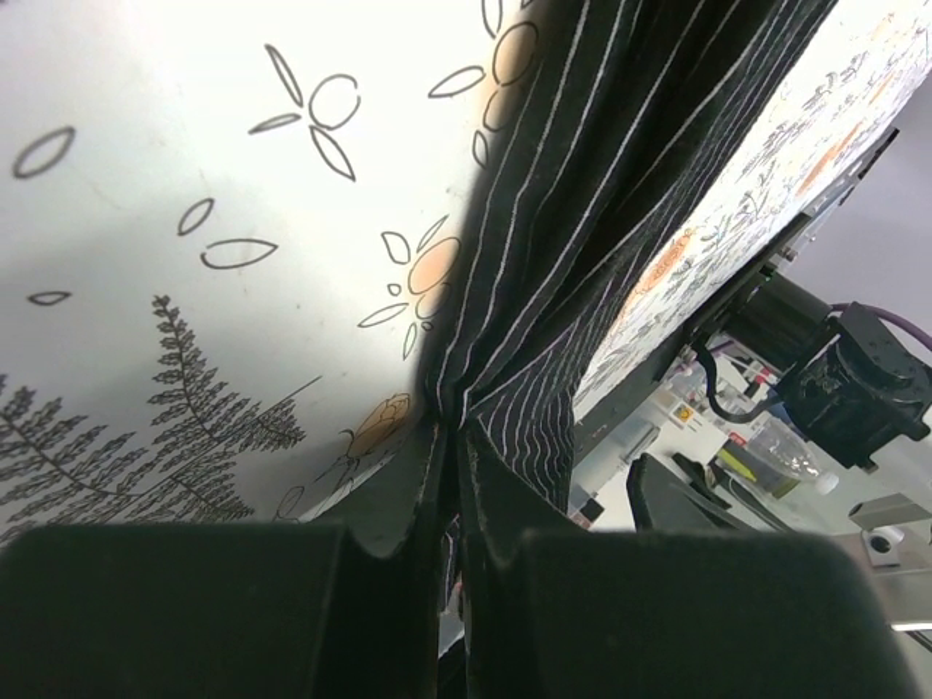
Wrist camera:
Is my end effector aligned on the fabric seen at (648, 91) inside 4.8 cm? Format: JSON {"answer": false}
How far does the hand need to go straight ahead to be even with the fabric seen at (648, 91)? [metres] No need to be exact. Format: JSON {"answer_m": 0.02}
